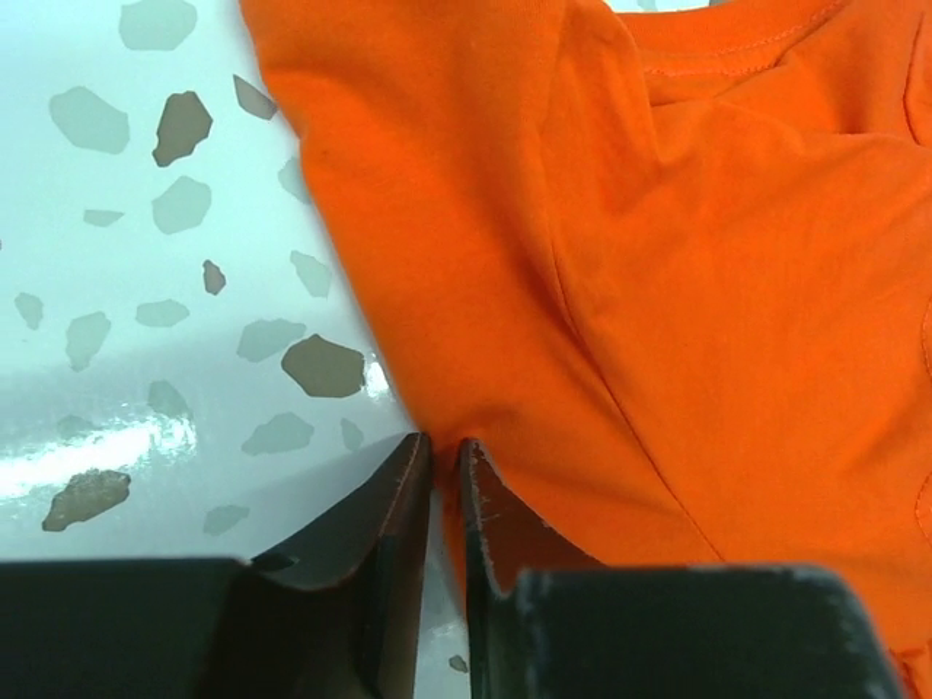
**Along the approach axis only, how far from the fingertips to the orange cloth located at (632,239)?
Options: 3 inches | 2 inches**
2 inches

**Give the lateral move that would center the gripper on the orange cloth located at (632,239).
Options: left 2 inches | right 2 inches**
right 2 inches

